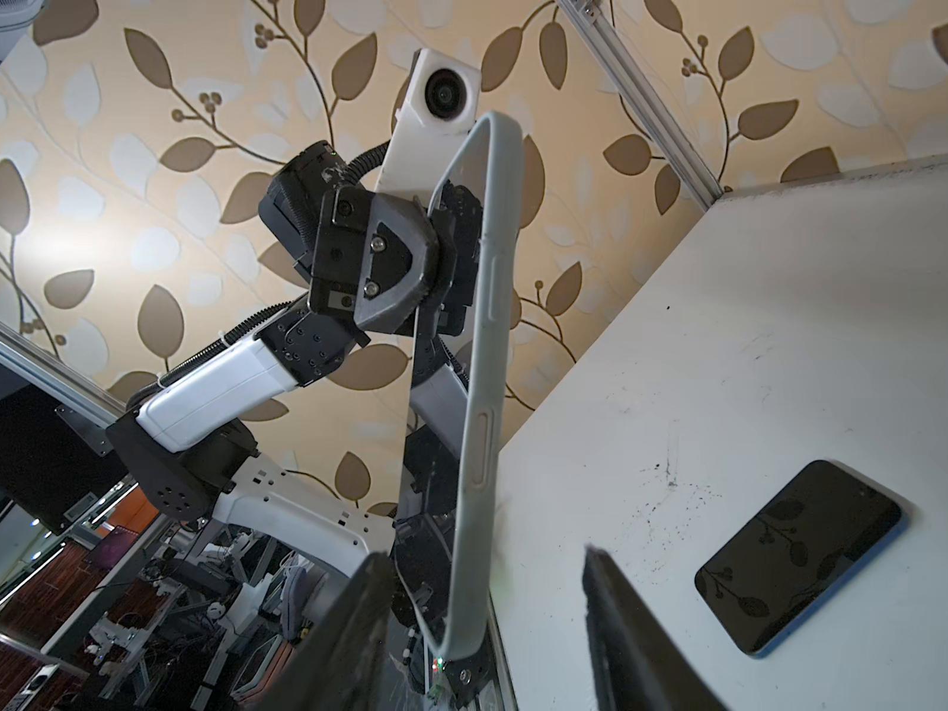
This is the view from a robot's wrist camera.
1. If the hand keeps moving straight where it points, how far until the fingertips are level with the pale case at column 484, row 370? No need to be exact.
Around 3 centimeters
2. What two moves in the plane perpendicular to the gripper's axis would put the TCP in line with the pale case at column 484, row 370? No need to be exact.
0 centimeters to the right, then 4 centimeters up
